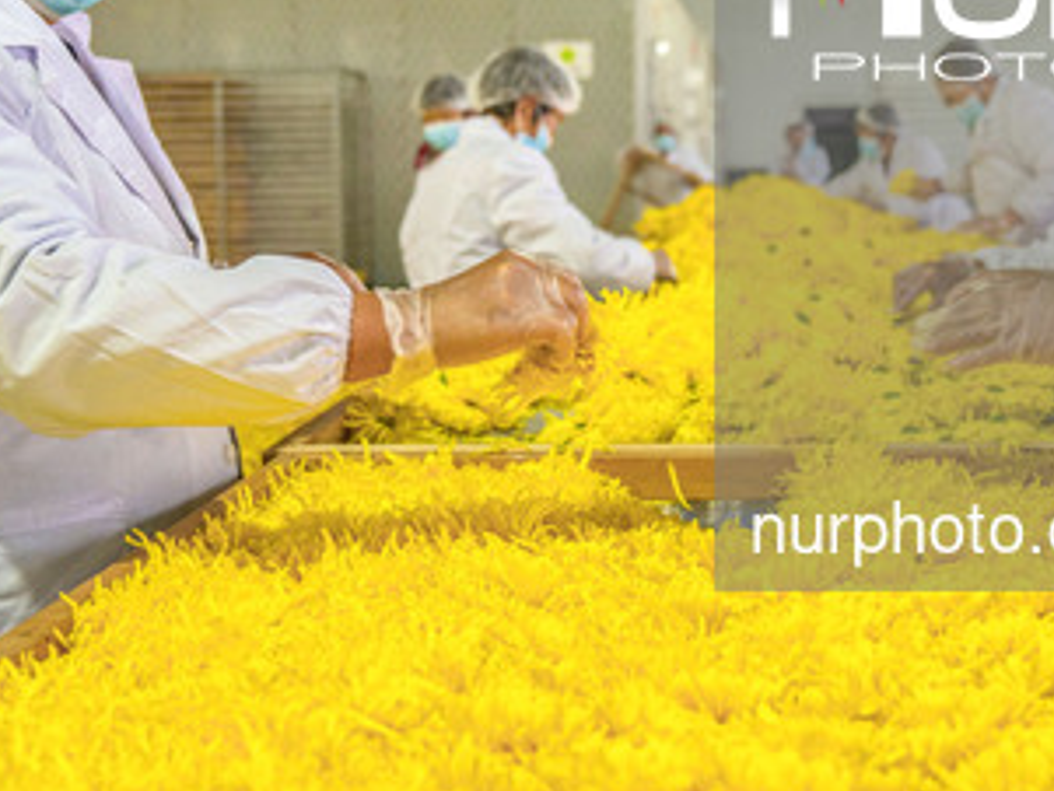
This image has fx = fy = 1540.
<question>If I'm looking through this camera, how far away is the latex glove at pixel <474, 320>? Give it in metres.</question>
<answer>That's 1.152 m.</answer>
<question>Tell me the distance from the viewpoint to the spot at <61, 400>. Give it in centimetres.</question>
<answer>It's 106.4 cm away.</answer>
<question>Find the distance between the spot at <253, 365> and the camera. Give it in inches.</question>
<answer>It's 42.6 in away.</answer>
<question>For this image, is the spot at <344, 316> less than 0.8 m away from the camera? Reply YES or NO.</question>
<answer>NO</answer>
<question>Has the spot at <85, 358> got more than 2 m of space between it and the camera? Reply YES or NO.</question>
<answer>NO</answer>
